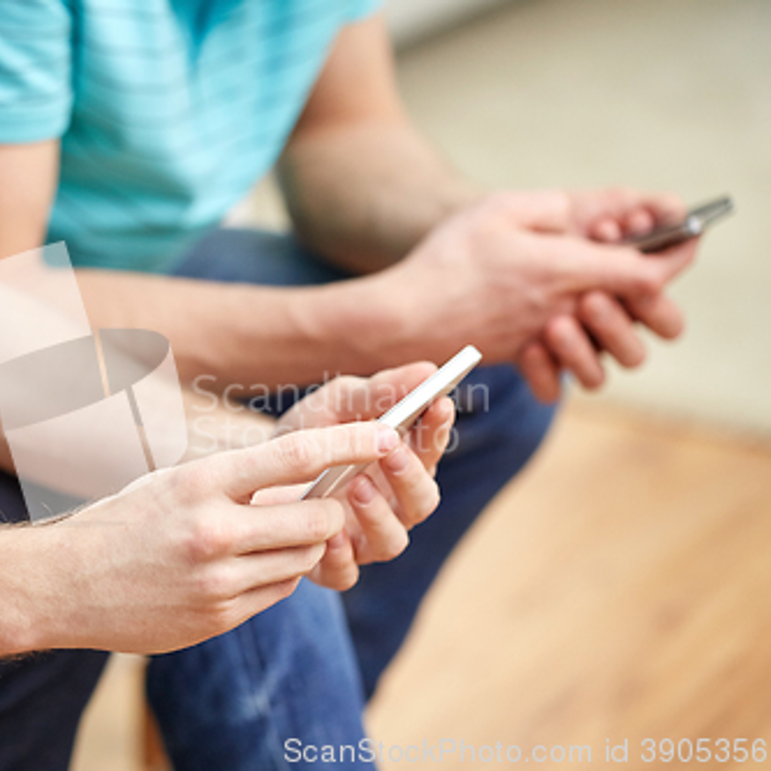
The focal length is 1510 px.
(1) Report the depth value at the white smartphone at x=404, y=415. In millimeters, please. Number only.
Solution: 673
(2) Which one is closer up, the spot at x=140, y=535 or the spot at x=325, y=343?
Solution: spot at x=140, y=535
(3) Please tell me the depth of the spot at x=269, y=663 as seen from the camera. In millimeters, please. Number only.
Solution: 897
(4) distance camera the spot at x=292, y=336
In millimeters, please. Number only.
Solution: 929
